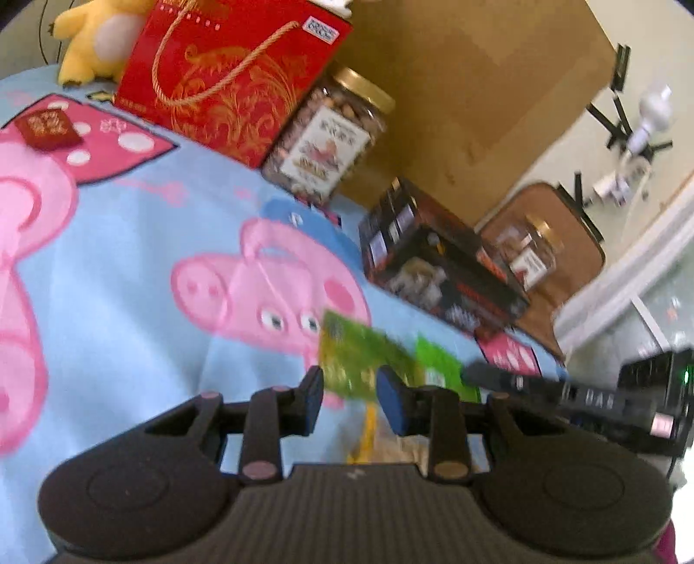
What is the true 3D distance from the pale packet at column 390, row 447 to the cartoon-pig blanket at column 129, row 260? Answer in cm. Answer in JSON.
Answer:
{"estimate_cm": 19.6}
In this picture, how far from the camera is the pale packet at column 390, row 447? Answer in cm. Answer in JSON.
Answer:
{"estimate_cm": 18.6}
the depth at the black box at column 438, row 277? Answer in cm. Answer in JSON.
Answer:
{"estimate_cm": 31.3}
